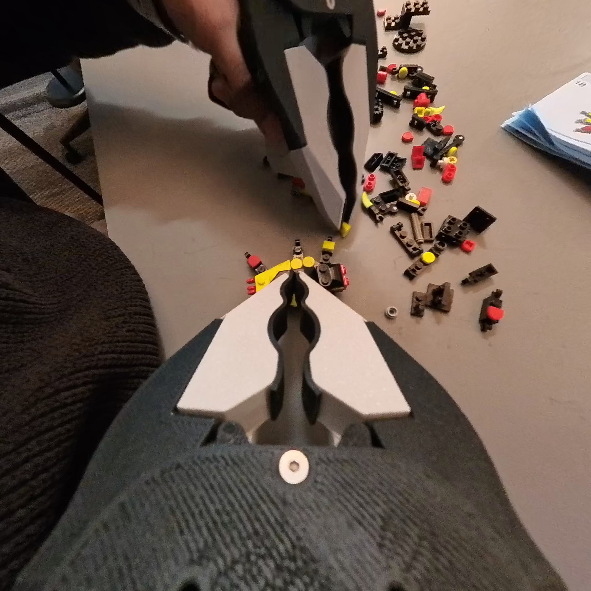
Looking through the camera, the spot at pixel (358, 126) is about 15.6 cm away.
From where the picture was taken, the spot at pixel (404, 266) is about 17.8 cm away.
The range from the camera to the spot at pixel (184, 376) is 7.3 cm.
In camera coordinates, the spot at pixel (170, 445) has a depth of 5.7 cm.
The depth gap between the spot at pixel (415, 447) and the farther spot at pixel (275, 127) is 9.9 cm.
As far as I can tell, the spot at pixel (195, 178) is 21.4 cm from the camera.
The segment joining the spot at pixel (404, 266) and the spot at pixel (358, 126) has a length of 9.7 cm.
The Euclidean distance from the spot at pixel (195, 178) to the spot at pixel (415, 447) measures 23.7 cm.
